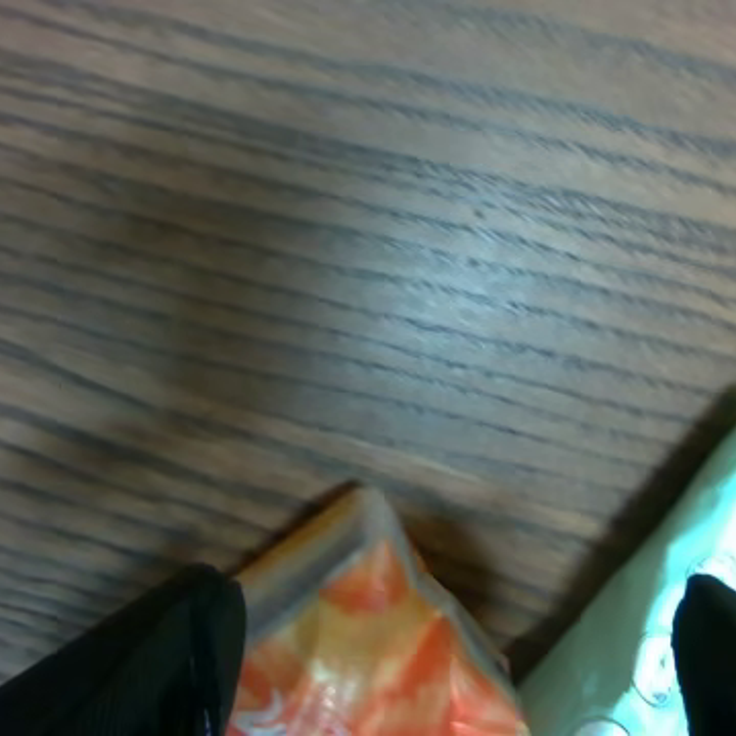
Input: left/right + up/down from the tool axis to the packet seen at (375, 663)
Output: Slide 11 mm left and 17 mm down.
